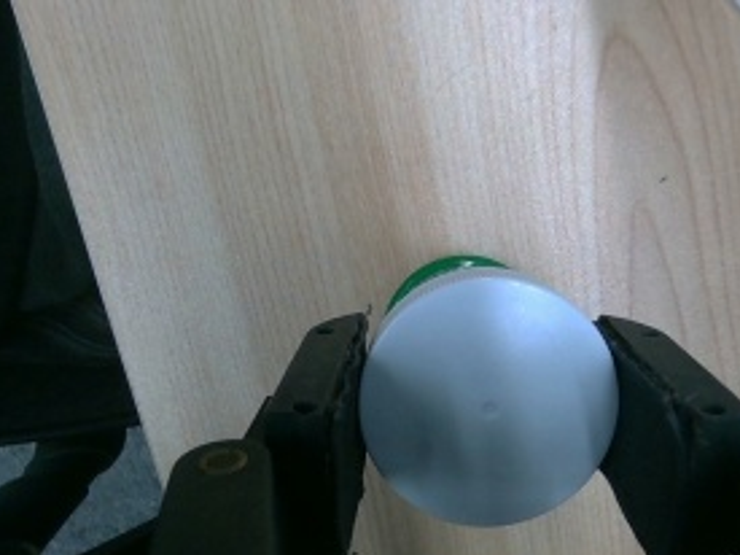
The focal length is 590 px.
width check, the small round container at pixel (488, 386) vs 5.6 centimeters: is it wider
Yes or no?
no

What is the distance between the camera and the small round container at pixel (488, 386)?
approximately 8.0 centimeters

